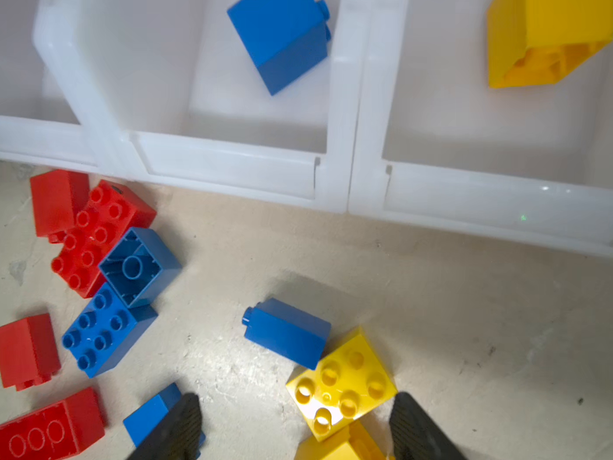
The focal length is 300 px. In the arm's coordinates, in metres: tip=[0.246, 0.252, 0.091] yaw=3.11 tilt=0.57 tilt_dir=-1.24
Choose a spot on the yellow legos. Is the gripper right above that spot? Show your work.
Yellow legos: pixel (340, 387)
Where the gripper would land: (315, 364)
Offset right in the image ≈ 0.010 m
Offset up in the image ≈ -0.014 m
Image right, in the arm's axes = (cos(yaw), sin(yaw)) = (cos(3.11), sin(3.11)) = (-1.000, 0.032)
Image up, in the arm's axes = (-sin(yaw), cos(yaw)) = (-0.032, -1.000)
Move = offset right × image right + offset up × image up = 0.010 × (-1.000, 0.032) + (-0.014) × (-0.032, -1.000) = (-0.010, 0.014) m
Target = tip + move = (0.246, 0.252) + (-0.010, 0.014) = (0.236, 0.266) m
Length of the move = √((-0.010)² + 0.014²) = 0.017 m
Lined up (within 0.02 m)? 0.017 < 0.02, so yes
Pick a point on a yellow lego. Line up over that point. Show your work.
Yellow lego: pixel (549, 30)
Where the gripper would land: (315, 364)
Offset right in the image ≈ 0.098 m
Offset up in the image ≈ 0.132 m
Image right, in the arm's axes = (cos(yaw), sin(yaw)) = (cos(3.11), sin(3.11)) = (-1.000, 0.032)
Image up, in the arm's axes = (-sin(yaw), cos(yaw)) = (-0.032, -1.000)
Move = offset right × image right + offset up × image up = 0.098 × (-1.000, 0.032) + 0.132 × (-0.032, -1.000) = (-0.102, -0.129) m
Target = tip + move = (0.246, 0.252) + (-0.102, -0.129) = (0.144, 0.123) m
Length of the move = √((-0.102)² + (-0.129)²) = 0.164 m
Lined up before moving (within 0.02 m)? 0.164 ≥ 0.02, so no
